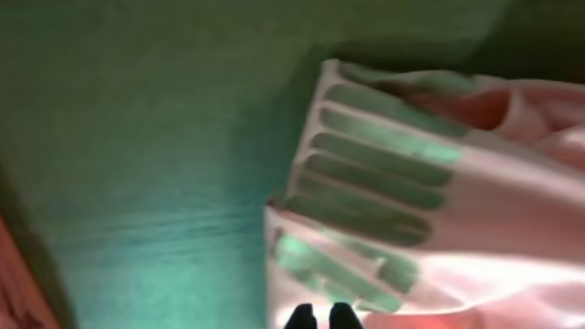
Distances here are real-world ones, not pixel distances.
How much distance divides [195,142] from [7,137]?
0.387 feet

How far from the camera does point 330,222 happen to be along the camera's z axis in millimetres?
175

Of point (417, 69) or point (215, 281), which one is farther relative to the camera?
point (215, 281)

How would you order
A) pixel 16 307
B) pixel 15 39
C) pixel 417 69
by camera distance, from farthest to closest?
1. pixel 16 307
2. pixel 15 39
3. pixel 417 69

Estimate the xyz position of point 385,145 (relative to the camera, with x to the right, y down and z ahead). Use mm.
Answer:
(39, -8, 179)

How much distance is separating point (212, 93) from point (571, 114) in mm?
167

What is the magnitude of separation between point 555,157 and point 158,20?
19.0cm

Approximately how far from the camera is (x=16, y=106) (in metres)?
0.255

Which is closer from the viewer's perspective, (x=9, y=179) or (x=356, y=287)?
(x=356, y=287)

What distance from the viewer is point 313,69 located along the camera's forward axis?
207mm

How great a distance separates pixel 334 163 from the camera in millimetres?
186

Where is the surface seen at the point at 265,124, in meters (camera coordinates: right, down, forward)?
(-0.013, -0.021, 0.223)

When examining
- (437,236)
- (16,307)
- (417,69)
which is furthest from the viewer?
(16,307)

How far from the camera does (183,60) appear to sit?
221 mm

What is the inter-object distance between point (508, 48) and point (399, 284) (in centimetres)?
11.3

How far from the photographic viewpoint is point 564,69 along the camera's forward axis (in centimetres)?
18.0

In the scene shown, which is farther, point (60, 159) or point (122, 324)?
point (122, 324)

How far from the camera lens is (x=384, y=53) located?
197mm

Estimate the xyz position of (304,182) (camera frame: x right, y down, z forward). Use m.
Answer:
(0.006, 0.008, 0.188)

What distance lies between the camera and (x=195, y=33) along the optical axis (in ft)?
0.704

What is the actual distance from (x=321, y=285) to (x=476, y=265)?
6.3cm

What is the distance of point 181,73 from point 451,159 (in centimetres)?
13.9

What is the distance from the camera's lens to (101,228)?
10.83 inches
